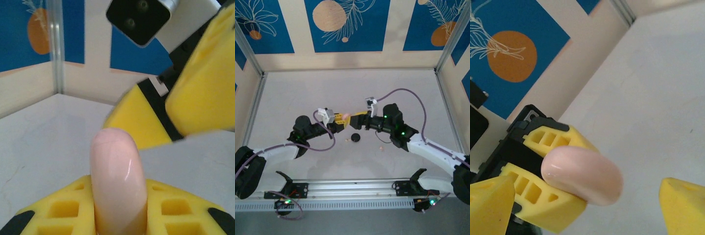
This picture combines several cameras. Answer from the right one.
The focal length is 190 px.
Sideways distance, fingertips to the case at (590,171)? Right: 0.002 meters.
